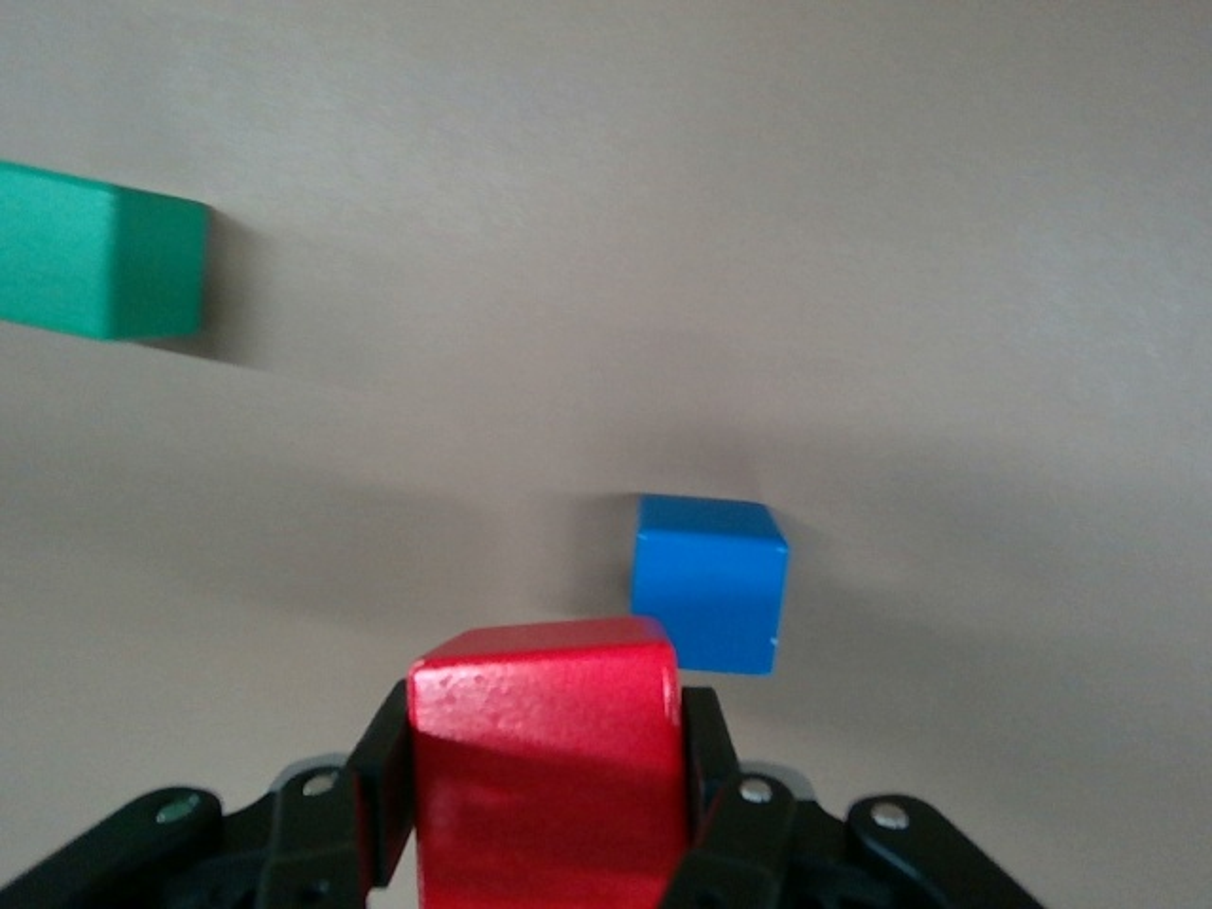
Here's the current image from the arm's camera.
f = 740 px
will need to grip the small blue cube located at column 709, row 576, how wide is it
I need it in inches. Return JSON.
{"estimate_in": 1.9}
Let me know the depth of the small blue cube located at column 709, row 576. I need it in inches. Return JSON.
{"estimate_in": 9.5}
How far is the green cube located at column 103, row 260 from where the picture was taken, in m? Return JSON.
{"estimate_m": 0.226}
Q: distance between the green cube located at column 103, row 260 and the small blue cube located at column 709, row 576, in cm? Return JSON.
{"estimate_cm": 21.6}
